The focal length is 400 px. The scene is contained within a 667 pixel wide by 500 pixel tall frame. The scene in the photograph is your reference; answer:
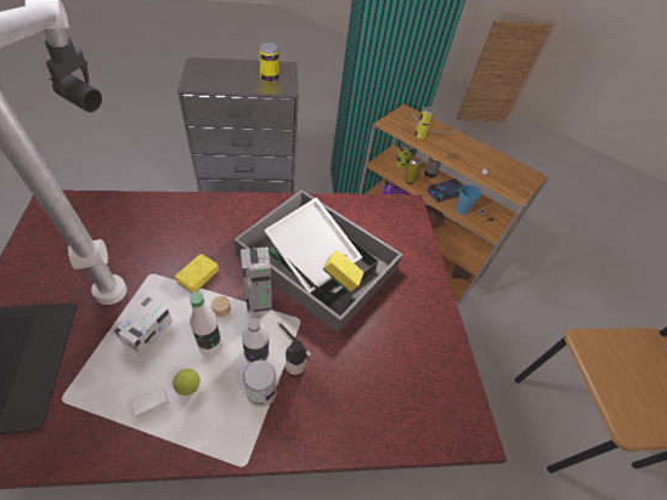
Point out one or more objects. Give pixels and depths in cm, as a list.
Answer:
- sponge (343, 271): 107.8 cm
- box (143, 325): 97.6 cm
- mug (78, 92): 110.9 cm
- bottle (255, 341): 93.0 cm

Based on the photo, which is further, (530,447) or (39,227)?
(530,447)

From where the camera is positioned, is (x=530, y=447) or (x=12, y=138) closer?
(x=12, y=138)

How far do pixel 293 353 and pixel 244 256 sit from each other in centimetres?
26.3

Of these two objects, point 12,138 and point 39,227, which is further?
point 39,227

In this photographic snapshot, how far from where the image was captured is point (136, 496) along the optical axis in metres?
1.47

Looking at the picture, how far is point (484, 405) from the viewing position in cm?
101.9

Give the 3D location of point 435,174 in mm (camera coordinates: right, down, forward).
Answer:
(503, -375, 2039)

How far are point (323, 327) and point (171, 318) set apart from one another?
1.337ft

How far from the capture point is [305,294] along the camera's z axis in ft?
3.56

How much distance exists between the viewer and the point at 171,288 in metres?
1.13

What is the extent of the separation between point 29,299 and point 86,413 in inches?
15.39

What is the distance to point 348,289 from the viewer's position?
1.10 meters

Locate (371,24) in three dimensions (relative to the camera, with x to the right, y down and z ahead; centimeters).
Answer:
(16.4, -99.8, 182.1)

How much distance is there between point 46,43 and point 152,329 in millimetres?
775

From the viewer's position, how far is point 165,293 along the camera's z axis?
44.15 inches

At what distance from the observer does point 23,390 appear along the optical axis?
35.58 inches

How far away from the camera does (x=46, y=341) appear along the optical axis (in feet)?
3.22
